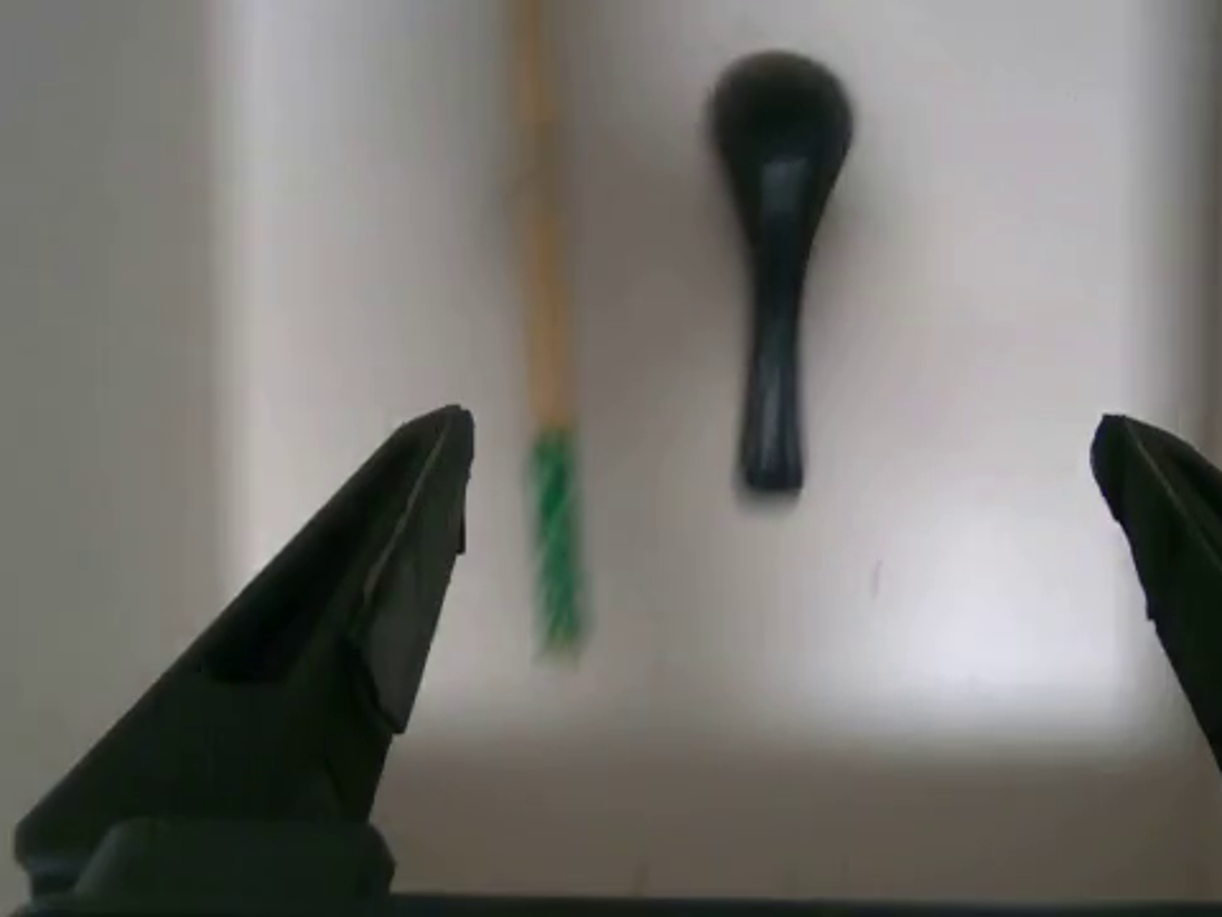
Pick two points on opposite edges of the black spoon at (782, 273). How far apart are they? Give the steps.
Actual size ≈ 13.6 cm
Opposite edges: (782, 54), (782, 492)
Size in the image = 492 - 54 = 438 px
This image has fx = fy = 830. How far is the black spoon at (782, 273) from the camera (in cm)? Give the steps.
Distance from the camera = focal length × actual size / size in the image = 830 × 13.6 / 438 = 25.8 cm
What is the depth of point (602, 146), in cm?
26.5
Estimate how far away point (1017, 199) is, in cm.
26.1
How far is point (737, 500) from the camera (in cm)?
26.4
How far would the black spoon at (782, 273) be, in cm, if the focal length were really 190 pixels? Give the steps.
Distance from the camera = focal length × actual size / size in the image = 190 × 13.6 / 438 = 5.9 cm
